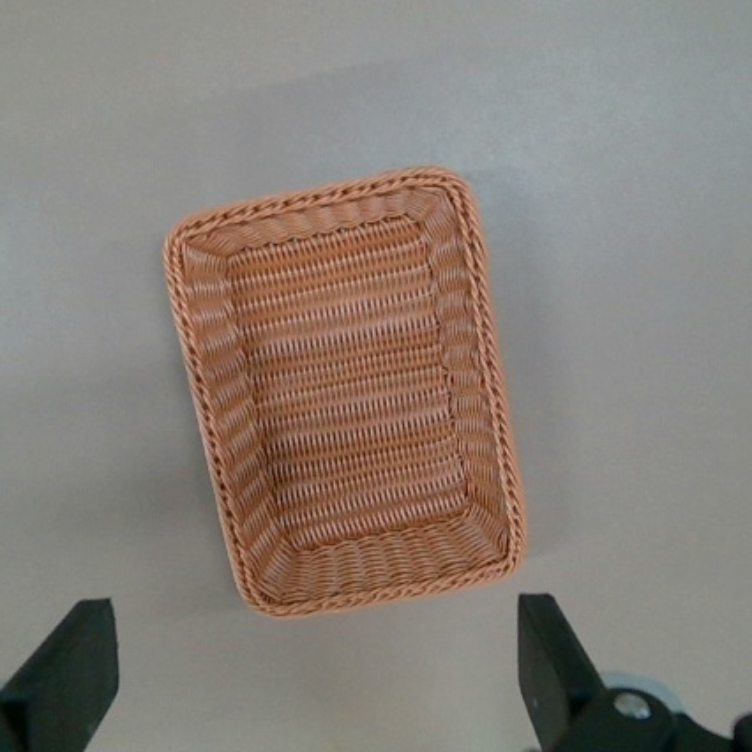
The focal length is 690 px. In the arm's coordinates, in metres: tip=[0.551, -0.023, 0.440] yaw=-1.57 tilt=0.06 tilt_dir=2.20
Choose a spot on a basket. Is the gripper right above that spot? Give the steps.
Basket: pixel (345, 389)
Spot straight below the gripper: (368, 353)
Offset right in the image ~ -0.021 m
Offset up in the image ~ -0.032 m
Image right, in the arm's axes = (cos(yaw), sin(yaw)) = (cos(-1.57), sin(-1.57)) = (0.001, -1.000)
Image up, in the arm's axes = (-sin(yaw), cos(yaw)) = (1.000, 0.001)
Move = offset right * image right + offset up * image up = -0.021 * (0.001, -1.000) + (-0.032) * (1.000, 0.001) = (-0.032, 0.021) m
Goal = tip + move = (0.551, -0.023) + (-0.032, 0.021) = (0.519, -0.002) m
Length of the move = sqrt((-0.032)**2 + 0.021**2) = 0.038 m
Lined up (within 0.02 m)? 0.038 >= 0.02, so no
